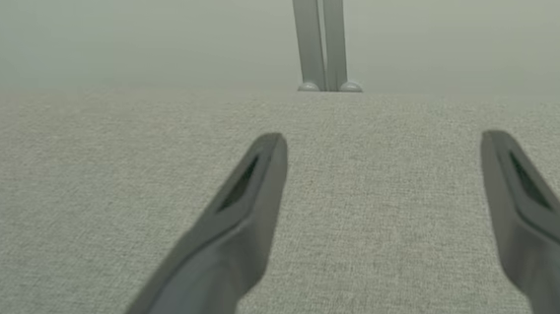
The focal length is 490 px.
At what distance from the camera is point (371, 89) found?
0.787 m

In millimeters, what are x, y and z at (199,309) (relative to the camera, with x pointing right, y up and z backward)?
(-11, -21, -74)

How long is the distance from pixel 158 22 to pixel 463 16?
19.36 inches

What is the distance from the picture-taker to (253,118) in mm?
441

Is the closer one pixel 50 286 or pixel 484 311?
pixel 484 311

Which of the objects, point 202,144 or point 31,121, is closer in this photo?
point 202,144

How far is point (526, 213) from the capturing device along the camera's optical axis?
0.257ft

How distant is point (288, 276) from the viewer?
274mm

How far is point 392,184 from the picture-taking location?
0.326 m

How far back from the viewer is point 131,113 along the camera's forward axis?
48.0 cm

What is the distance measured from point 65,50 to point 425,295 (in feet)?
2.726

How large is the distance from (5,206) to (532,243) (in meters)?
0.370

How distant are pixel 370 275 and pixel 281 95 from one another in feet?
0.831

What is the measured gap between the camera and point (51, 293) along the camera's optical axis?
0.961 feet

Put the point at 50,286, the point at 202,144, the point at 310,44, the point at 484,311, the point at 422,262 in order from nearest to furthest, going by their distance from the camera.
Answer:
the point at 484,311 → the point at 422,262 → the point at 50,286 → the point at 202,144 → the point at 310,44

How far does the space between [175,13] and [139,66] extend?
0.422 feet

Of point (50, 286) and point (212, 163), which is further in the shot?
point (212, 163)

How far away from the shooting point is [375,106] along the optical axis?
17.21 inches

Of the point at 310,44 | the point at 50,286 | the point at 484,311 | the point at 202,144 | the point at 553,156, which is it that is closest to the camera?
the point at 484,311

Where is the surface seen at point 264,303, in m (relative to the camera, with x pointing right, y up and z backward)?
(-0.007, -0.075, -0.263)

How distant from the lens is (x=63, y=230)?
33.7 cm

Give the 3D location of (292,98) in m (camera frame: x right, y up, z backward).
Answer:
(0.012, 0.056, -0.470)

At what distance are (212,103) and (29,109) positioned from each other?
0.184 metres
